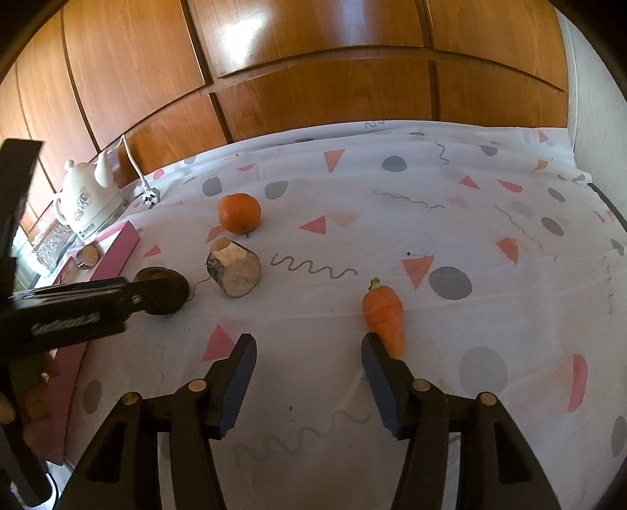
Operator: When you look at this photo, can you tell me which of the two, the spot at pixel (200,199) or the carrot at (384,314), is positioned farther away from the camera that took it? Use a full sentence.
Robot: Depth comparison of the spot at pixel (200,199) and the carrot at (384,314): the farther is the spot at pixel (200,199).
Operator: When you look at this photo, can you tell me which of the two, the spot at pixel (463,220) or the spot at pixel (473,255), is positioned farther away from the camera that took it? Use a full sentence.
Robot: Depth comparison of the spot at pixel (463,220) and the spot at pixel (473,255): the farther is the spot at pixel (463,220).
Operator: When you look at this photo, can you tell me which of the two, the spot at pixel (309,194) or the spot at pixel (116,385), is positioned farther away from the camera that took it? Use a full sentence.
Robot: Depth comparison of the spot at pixel (309,194) and the spot at pixel (116,385): the farther is the spot at pixel (309,194).
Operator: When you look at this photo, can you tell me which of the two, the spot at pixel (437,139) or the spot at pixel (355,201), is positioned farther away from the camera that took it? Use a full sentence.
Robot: Depth comparison of the spot at pixel (437,139) and the spot at pixel (355,201): the farther is the spot at pixel (437,139).
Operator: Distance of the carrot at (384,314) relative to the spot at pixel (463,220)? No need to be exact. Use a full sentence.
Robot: In the real scene, the spot at pixel (463,220) and the carrot at (384,314) are separated by 13 cm, point to point.
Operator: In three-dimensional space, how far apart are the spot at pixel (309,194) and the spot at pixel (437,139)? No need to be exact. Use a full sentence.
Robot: The Euclidean distance from the spot at pixel (309,194) to the spot at pixel (437,139) measures 23 cm.
